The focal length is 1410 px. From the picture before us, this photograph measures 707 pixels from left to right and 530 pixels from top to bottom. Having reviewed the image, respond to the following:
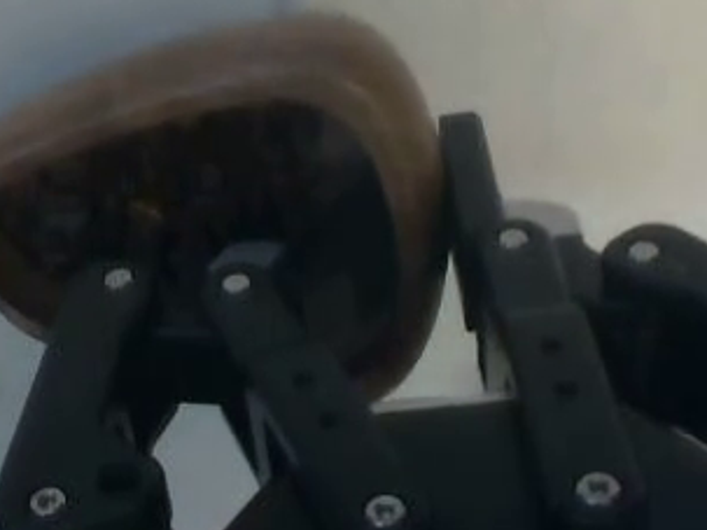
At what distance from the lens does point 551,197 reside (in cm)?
34.4

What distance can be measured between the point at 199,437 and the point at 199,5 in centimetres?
12.7

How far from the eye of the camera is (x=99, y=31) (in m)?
0.311

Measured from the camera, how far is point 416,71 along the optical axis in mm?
322

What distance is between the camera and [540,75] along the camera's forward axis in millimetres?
324

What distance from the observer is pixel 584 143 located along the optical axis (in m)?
0.336

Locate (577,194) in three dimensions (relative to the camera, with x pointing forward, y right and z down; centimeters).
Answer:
(34.4, 5.3, -1.6)

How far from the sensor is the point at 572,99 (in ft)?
1.078

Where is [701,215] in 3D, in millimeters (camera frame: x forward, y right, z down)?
(350, 82, -11)

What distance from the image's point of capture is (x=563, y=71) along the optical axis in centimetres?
32.4

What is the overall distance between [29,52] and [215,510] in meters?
0.149

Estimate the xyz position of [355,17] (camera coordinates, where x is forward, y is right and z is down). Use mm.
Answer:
(313, 0, -53)

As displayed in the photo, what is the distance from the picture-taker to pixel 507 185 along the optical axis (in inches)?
13.43

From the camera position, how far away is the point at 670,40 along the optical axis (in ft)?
1.056
